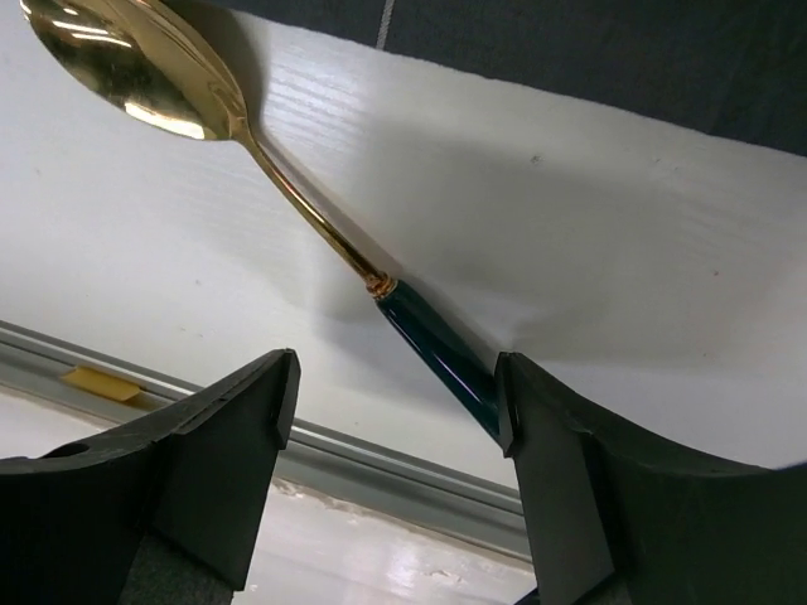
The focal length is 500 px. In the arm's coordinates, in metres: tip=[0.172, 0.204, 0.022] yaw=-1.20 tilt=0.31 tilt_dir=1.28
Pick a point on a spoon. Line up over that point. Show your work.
Spoon: pixel (133, 51)
Where the gripper would land: (406, 334)
Error right in the picture: about -0.060 m
Error up in the picture: about 0.083 m
Picture right, in the arm's axes = (cos(yaw), sin(yaw)) = (cos(-1.20), sin(-1.20)) = (0.362, -0.932)
Picture up, in the arm's axes = (-sin(yaw), cos(yaw)) = (0.932, 0.362)
Move = error right * picture right + error up * picture up = -0.060 * (0.362, -0.932) + 0.083 * (0.932, 0.362) = (0.056, 0.086) m
Goal = tip + move = (0.172, 0.204) + (0.056, 0.086) = (0.228, 0.290) m
Length of the move = sqrt(0.056^2 + 0.086^2) = 0.103 m
Lined up before the move (within 0.02 m)? 0.103 >= 0.02, so no
